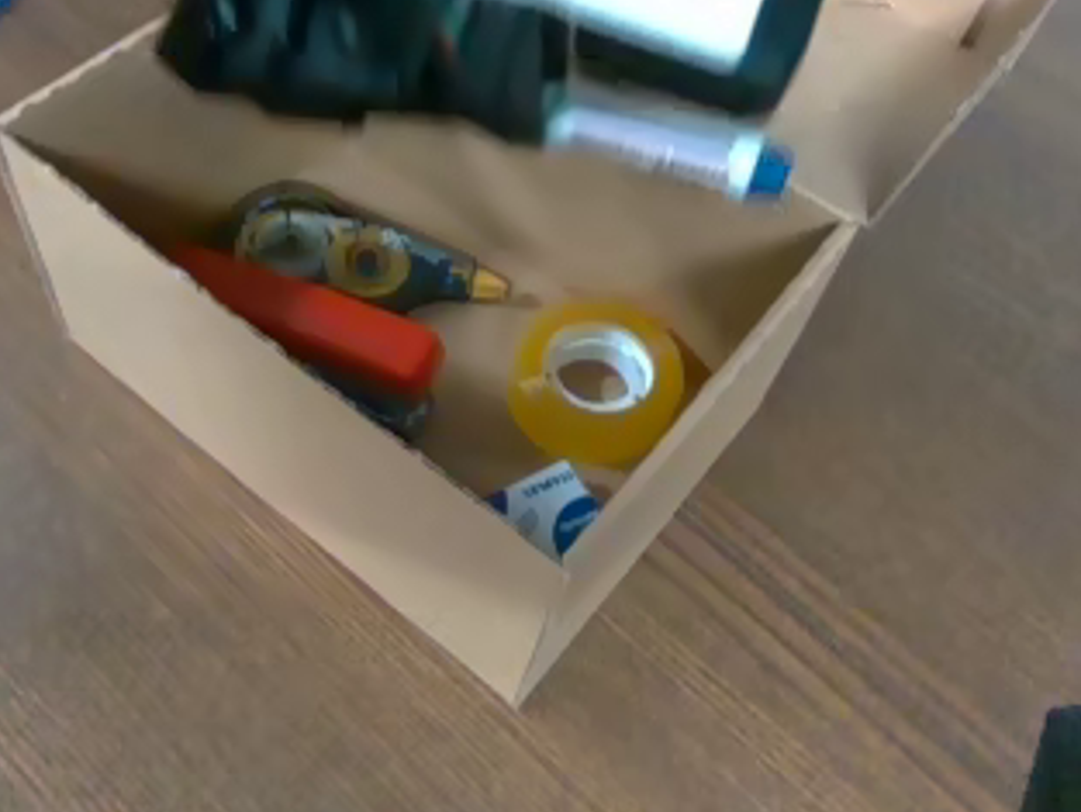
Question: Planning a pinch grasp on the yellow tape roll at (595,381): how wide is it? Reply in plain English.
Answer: The true width of the yellow tape roll at (595,381) is 2.1 in.

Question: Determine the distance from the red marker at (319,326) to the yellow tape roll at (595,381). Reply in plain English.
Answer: Straight-line distance, the red marker at (319,326) to the yellow tape roll at (595,381): 3.8 in.

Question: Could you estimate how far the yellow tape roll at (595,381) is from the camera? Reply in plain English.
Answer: The camera is separated from the yellow tape roll at (595,381) by 14.9 in.

